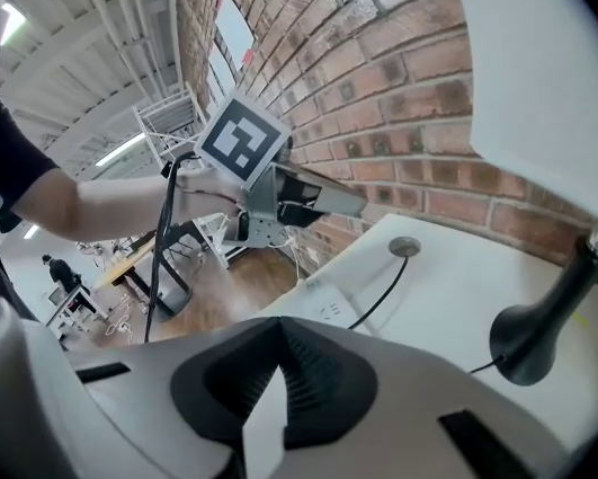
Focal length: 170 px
| the point at [367, 317] z distance from camera | 21.2cm |
| the point at [257, 74]/the point at [341, 99] farther from lens | the point at [257, 74] |
| the point at [262, 151] distance to camera | 12.0cm |
| depth excess of the point at [311, 149] over the point at [371, 171] | 11.6cm |
| point-to-point distance the point at [257, 74]–the point at [439, 218] | 68.5cm |
| camera-to-point at [439, 218] distance | 28.2cm |
| the point at [367, 317] distance from the point at [341, 99] | 40.9cm |
